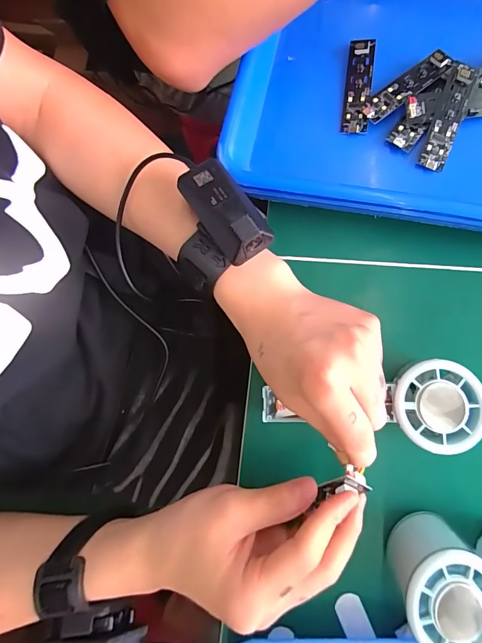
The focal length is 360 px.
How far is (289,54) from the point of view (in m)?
0.298

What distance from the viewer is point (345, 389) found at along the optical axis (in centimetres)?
19.8

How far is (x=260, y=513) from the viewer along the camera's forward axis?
243 mm

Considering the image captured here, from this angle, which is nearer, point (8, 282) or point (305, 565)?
point (305, 565)

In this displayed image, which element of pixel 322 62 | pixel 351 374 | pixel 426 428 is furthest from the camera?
pixel 322 62

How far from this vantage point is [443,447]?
21.9cm

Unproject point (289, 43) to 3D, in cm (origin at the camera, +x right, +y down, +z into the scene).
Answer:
(4.6, -25.9, 29.5)

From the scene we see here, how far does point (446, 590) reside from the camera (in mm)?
210

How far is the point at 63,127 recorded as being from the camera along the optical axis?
0.896 ft

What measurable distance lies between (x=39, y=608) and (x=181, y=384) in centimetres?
17.9

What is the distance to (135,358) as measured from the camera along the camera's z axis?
1.215 feet

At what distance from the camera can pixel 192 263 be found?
10.00 inches

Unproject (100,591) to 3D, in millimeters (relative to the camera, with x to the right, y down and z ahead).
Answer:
(-84, 170, 283)

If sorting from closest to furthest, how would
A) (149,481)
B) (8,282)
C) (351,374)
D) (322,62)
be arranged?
1. (351,374)
2. (8,282)
3. (322,62)
4. (149,481)

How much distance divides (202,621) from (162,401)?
719mm

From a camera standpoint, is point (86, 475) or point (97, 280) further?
point (86, 475)

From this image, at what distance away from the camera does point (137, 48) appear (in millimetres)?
269

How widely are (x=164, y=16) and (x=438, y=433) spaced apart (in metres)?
0.335

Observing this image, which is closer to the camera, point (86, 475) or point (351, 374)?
point (351, 374)

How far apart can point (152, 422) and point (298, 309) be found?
0.730 feet

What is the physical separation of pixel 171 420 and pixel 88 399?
0.267 feet

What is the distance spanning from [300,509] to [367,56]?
1.181ft

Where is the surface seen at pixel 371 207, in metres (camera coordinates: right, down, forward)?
(0.105, -0.092, 0.257)
